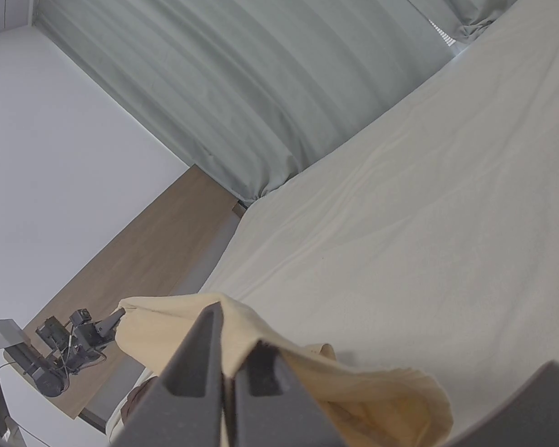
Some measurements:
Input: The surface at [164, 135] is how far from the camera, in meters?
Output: It's 1.334 m away.
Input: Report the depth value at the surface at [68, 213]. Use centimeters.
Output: It's roughly 88.7 cm from the lens.
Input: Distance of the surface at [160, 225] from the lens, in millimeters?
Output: I'd estimate 1173 mm.
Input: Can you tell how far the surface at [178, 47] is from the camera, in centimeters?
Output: I'd say 94.7 cm.
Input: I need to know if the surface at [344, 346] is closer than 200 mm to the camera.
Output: No.
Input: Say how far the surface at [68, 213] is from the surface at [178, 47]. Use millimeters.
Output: They're about 1068 mm apart.
